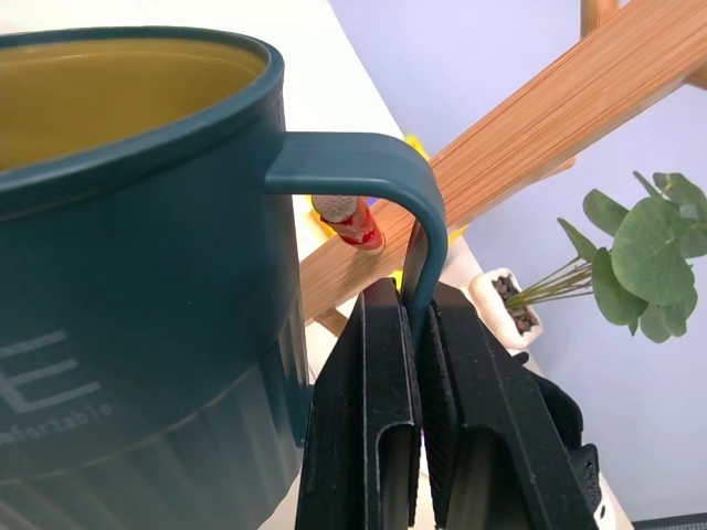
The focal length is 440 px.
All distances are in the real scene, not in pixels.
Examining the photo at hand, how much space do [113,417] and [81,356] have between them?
1.4cm

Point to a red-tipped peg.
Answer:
(348,220)

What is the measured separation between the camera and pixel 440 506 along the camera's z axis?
2.64 inches

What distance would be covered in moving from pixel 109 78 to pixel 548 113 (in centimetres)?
12.1

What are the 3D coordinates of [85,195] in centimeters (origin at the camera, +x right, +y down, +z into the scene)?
(-3.1, -0.8, 5.2)

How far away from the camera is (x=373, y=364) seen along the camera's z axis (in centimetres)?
6.6

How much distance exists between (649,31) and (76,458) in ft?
0.524

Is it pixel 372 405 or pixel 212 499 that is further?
pixel 212 499

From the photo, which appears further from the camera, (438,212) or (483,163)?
(483,163)

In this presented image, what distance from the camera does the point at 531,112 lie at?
0.130 m

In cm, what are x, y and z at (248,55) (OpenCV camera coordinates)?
(-2.2, -4.6, 9.5)

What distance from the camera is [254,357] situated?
8.2cm

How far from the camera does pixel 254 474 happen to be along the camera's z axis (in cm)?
10.4

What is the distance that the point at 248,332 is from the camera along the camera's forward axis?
3.05 inches

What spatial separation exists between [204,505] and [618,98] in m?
0.148

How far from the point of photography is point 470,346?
70mm

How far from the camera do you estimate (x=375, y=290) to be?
0.274 ft

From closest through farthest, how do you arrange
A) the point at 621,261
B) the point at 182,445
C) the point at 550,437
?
the point at 550,437 < the point at 182,445 < the point at 621,261
